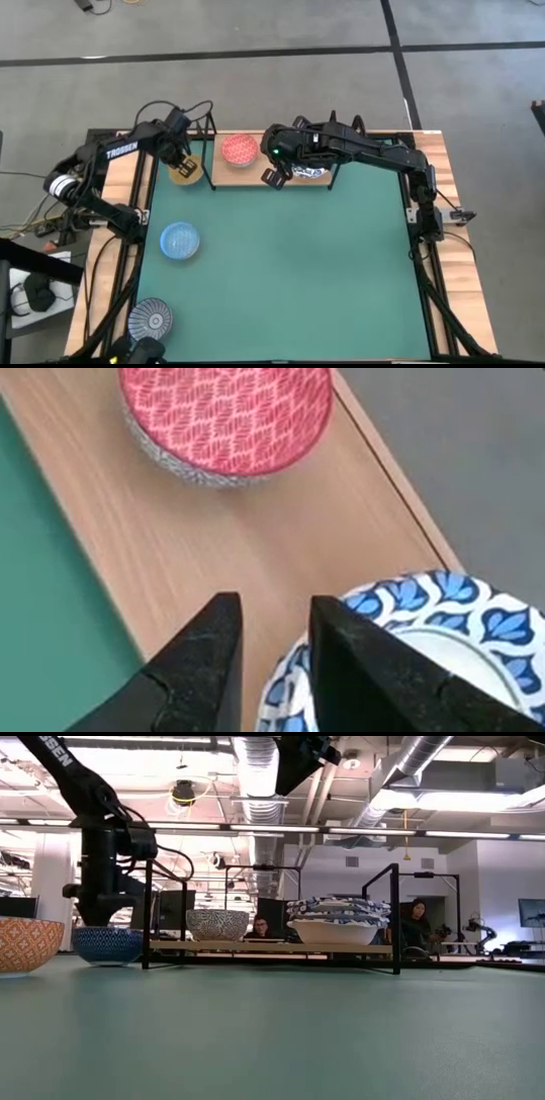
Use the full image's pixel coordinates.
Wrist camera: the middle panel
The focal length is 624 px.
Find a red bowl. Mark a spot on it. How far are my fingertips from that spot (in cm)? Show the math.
Where the fingertips would meet: at (276, 617), depth: about 10.9 cm
Red bowl: at (226, 372), depth: about 38.0 cm
Forward = object depth - fingertip depth = 38.0 - 10.9 = 27.1 cm
Right of the fingertips: about -0.5 cm
Down from the fingertips: about -10.3 cm
Total distance = sqrt(forward^2 + right^2 + down^2) = sqrt(27.1^2 + (-0.5)^2 + (-10.3)^2) = 29.0 cm
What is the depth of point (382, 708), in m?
0.068
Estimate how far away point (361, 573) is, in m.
0.396
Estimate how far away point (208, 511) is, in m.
0.381
